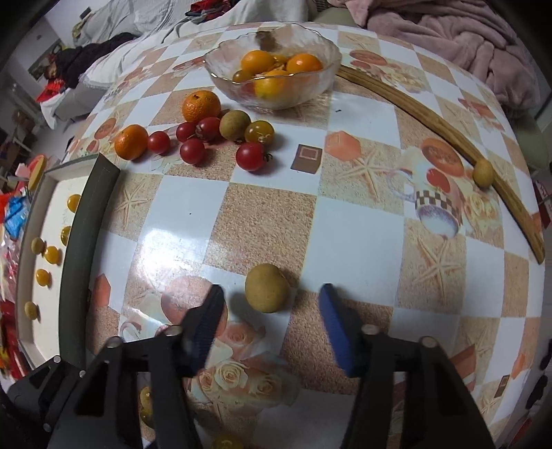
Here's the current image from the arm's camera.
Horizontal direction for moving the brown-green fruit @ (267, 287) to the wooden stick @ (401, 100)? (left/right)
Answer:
right
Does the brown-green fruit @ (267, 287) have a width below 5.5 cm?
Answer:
Yep
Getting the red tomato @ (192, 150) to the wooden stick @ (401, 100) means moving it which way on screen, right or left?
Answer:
right
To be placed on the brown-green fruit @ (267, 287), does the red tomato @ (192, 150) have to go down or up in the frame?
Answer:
down
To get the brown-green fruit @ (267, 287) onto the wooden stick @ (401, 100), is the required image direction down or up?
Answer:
up
